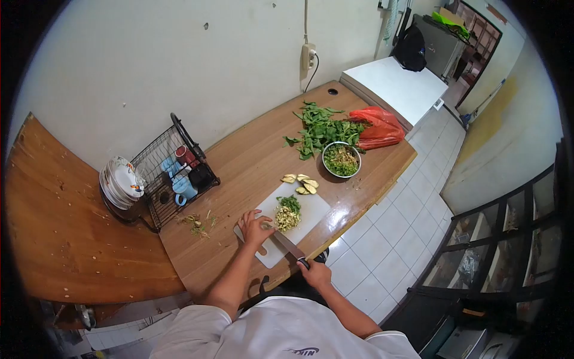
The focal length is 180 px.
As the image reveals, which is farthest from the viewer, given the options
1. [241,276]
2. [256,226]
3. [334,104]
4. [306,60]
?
[334,104]

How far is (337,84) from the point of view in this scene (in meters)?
1.080

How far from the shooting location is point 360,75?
970 mm

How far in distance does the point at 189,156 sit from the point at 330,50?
1.030 m

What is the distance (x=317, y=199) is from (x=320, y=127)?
1.143 feet

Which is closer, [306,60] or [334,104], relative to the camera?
[306,60]

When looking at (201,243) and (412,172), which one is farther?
(412,172)

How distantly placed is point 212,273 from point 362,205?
0.716 meters

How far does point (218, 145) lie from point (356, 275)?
1.372 m

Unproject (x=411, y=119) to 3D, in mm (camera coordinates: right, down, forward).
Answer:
(743, -387, 861)

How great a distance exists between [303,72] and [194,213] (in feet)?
3.038

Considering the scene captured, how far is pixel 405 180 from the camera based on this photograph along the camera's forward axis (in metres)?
1.540

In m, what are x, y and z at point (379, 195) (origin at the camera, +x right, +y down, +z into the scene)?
(0.436, 0.053, 0.789)

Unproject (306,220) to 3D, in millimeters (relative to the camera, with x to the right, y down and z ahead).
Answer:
(81, 154, 753)

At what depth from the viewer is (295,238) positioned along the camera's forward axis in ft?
2.357

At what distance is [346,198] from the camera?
2.571 ft

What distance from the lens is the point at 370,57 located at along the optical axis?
108.9cm

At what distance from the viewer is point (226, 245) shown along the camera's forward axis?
2.363 feet

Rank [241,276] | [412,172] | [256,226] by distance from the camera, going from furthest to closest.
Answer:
[412,172] > [256,226] > [241,276]

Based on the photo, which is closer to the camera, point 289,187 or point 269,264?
point 269,264

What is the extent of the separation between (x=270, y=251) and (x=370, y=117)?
763 millimetres

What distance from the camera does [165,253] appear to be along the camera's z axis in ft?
2.169

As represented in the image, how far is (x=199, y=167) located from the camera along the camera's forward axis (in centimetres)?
70.3
